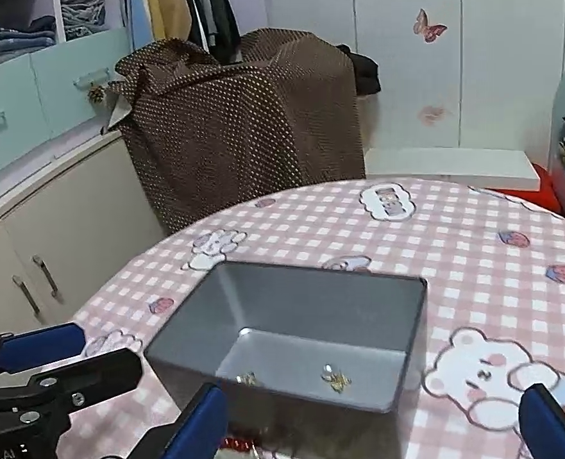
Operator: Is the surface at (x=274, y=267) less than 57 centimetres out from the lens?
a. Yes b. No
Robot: a
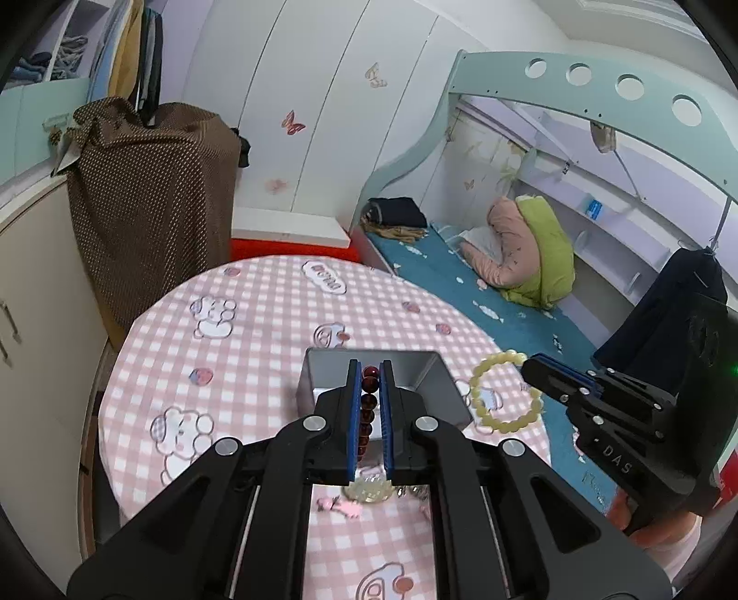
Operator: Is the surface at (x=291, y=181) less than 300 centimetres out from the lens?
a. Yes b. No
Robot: a
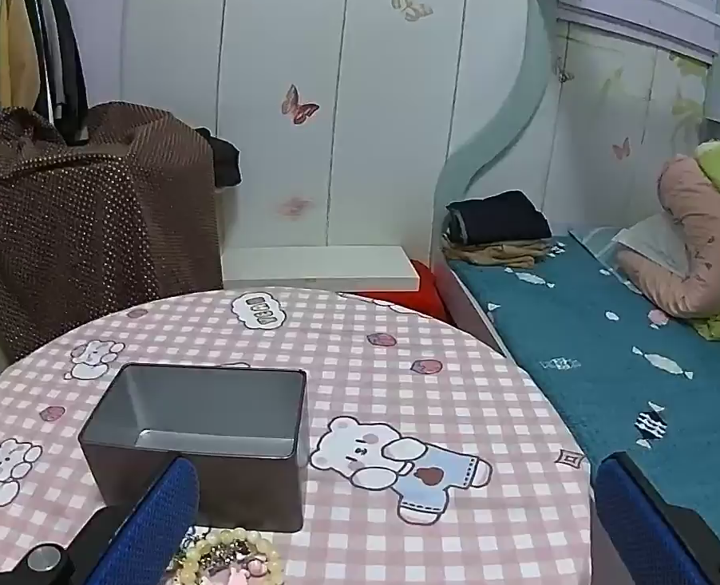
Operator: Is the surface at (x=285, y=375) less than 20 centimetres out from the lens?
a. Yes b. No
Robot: b
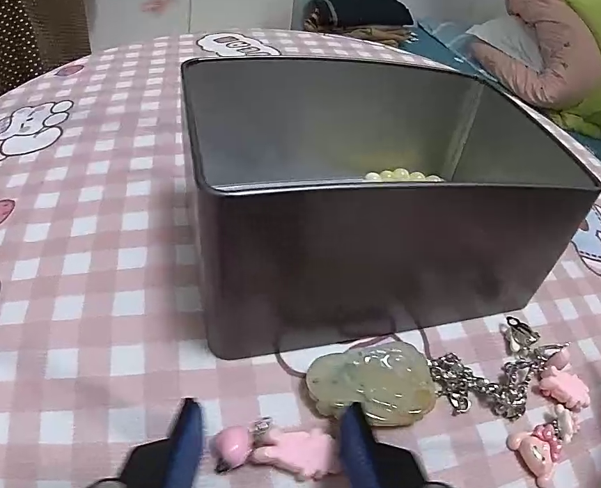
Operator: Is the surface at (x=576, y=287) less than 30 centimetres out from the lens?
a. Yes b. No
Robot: a
